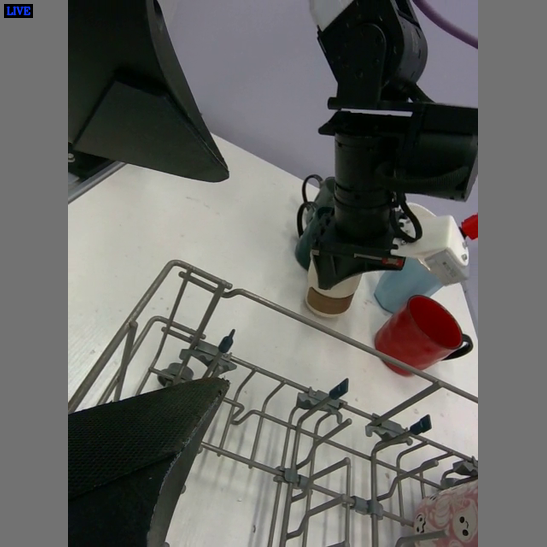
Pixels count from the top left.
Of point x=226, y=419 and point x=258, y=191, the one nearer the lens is point x=226, y=419.
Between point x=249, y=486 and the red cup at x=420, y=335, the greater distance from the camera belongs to the red cup at x=420, y=335.
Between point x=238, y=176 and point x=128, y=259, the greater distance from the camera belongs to point x=238, y=176.
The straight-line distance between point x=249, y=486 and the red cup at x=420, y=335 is 0.270 metres.
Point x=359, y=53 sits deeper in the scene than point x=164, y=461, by 0.174 metres.
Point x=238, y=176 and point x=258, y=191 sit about 0.053 metres from each other.
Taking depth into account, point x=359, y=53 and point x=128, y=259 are 0.335 metres apart.
